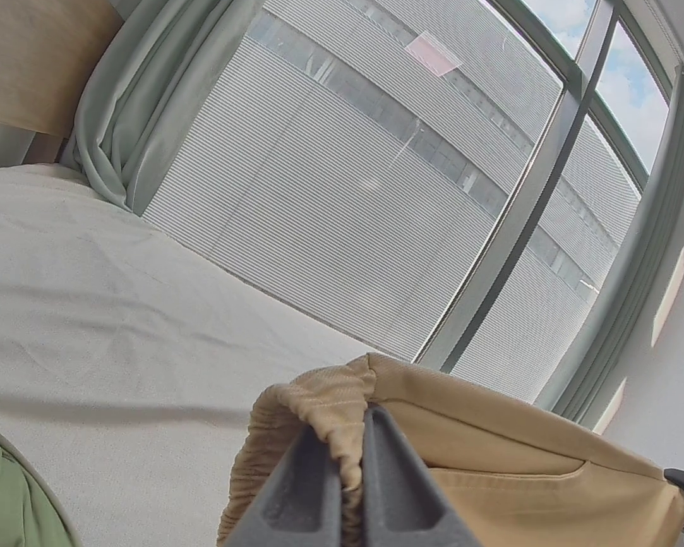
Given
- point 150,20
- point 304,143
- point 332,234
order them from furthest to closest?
point 332,234 > point 304,143 > point 150,20

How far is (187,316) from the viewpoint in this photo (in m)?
0.582

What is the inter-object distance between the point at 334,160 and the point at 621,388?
79.69 inches

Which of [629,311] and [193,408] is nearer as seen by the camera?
[193,408]

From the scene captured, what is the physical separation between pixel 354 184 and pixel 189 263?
0.651 meters

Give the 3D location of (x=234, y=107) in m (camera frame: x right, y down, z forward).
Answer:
(-0.371, -0.562, 0.999)

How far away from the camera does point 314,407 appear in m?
0.075

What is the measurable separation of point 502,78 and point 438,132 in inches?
18.40

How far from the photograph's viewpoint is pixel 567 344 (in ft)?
5.197

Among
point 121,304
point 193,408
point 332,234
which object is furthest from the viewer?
point 332,234

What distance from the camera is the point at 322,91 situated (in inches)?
41.96

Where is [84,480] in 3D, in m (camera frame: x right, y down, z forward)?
(-0.212, 0.180, 0.206)

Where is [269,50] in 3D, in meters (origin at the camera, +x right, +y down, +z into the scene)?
(-0.259, -0.774, 0.974)

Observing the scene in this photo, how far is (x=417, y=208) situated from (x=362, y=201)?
23.9 cm

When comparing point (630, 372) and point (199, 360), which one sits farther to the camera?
point (630, 372)

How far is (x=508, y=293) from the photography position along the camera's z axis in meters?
1.381

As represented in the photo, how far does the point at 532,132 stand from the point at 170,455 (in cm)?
176.0

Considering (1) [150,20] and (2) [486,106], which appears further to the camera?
(2) [486,106]

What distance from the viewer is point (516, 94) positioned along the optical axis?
1.287 m

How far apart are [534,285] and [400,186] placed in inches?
32.08

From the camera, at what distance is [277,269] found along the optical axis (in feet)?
3.871

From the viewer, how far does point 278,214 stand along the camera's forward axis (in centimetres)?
113.6

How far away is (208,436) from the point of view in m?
0.355
